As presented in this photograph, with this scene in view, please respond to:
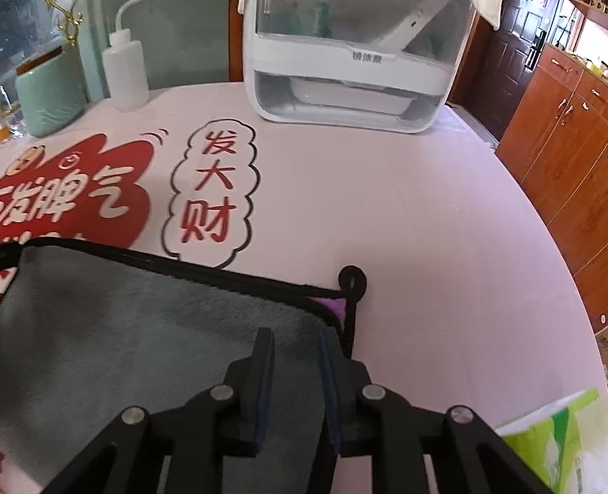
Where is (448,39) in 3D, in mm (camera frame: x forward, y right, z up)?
(243, 166, 239)

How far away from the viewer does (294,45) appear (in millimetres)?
244

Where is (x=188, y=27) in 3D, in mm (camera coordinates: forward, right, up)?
(358, -187, 368)

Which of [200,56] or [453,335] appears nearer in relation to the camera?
[453,335]

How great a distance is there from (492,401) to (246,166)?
30.1 centimetres

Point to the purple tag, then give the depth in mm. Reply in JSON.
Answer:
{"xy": [333, 309], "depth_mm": 184}

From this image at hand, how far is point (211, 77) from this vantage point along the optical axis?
1.455 feet

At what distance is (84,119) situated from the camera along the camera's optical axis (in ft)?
1.110

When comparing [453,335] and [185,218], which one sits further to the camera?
[185,218]

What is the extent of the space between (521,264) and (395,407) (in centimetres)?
27.0

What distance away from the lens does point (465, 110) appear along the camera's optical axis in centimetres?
240.0

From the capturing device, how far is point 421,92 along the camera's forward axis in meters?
0.294

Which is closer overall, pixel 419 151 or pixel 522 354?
pixel 522 354

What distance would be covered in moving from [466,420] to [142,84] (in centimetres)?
49.1

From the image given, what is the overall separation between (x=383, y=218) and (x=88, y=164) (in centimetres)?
33.5

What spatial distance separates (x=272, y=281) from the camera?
0.199 m

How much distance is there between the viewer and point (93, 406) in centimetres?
12.7

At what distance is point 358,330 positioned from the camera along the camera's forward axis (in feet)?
0.621
